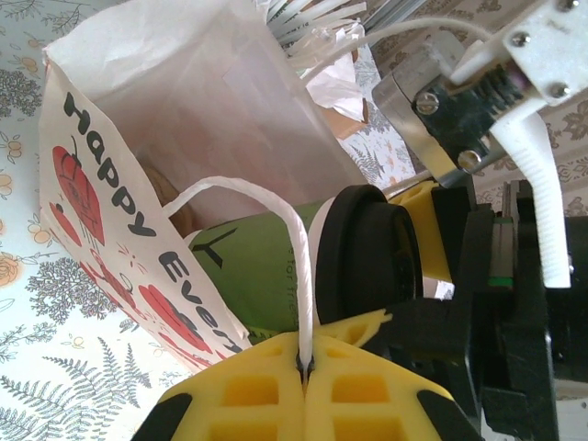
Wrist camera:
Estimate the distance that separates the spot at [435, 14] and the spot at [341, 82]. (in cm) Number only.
33.3
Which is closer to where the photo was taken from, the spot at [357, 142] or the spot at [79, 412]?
spot at [79, 412]
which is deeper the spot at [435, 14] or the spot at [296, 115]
spot at [435, 14]
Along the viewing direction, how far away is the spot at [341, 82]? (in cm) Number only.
61.2
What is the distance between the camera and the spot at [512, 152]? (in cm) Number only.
9.1
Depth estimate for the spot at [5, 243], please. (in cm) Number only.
31.3
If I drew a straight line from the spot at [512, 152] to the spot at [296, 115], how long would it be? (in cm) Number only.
16.0
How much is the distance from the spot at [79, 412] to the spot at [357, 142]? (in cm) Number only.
57.0
